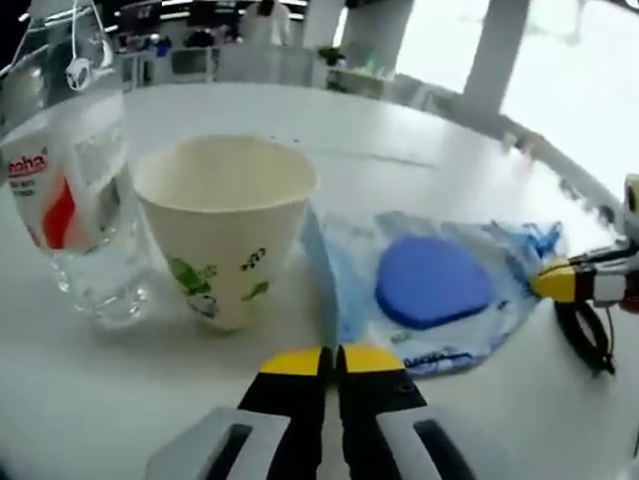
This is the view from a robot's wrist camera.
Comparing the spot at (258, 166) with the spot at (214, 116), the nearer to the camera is the spot at (258, 166).
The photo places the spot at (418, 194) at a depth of 12 inches.
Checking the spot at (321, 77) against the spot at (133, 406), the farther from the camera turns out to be the spot at (321, 77).
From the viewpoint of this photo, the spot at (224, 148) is 4 inches away.
